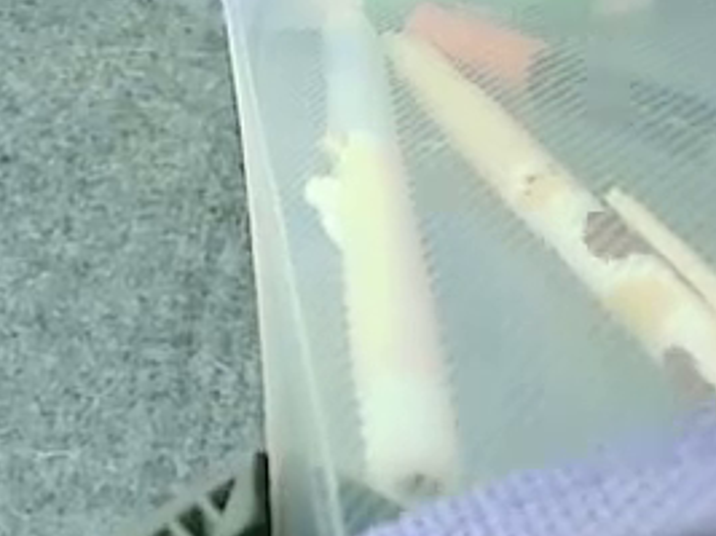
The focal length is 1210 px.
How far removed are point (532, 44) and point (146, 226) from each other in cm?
9.4

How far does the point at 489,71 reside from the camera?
0.826ft

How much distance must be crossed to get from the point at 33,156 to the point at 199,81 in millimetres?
41

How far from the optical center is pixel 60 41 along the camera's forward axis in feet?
0.907

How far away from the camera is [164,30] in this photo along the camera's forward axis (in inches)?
10.88

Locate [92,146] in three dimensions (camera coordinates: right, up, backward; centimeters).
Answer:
(-6.0, 2.7, -27.4)

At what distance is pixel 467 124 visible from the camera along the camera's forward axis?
0.245 m

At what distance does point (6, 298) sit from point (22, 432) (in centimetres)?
3.0

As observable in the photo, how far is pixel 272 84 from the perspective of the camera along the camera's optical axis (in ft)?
0.831

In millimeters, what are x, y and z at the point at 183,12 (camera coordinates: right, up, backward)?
(-40, 58, -277)

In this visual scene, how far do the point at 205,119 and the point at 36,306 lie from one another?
0.057m

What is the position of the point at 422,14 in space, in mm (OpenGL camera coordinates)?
(14, 54, -258)

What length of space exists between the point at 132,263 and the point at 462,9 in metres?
0.092

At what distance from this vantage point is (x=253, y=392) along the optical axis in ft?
0.884

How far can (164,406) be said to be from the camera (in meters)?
0.269

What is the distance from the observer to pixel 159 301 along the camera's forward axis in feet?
0.890

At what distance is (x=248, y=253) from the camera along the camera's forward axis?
27.2 cm

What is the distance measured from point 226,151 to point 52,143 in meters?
0.039
